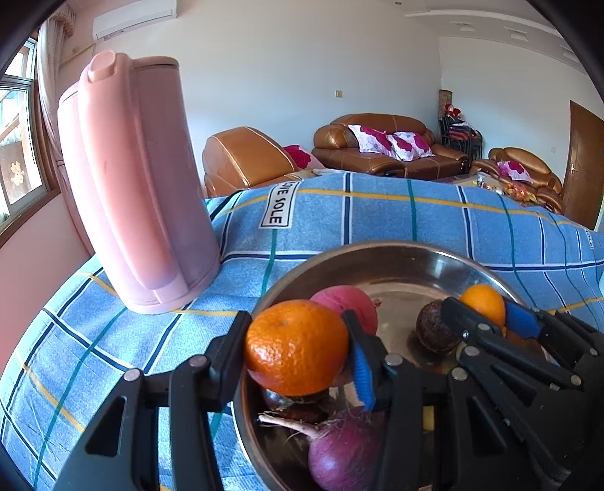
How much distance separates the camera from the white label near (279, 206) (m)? It's 0.260 meters away.
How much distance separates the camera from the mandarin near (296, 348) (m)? It's 0.086 meters away.
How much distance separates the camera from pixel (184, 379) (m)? It's 0.063 meters away.
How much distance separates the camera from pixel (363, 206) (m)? It's 0.249 meters away.
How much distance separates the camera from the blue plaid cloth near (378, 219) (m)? It's 0.244 meters away.
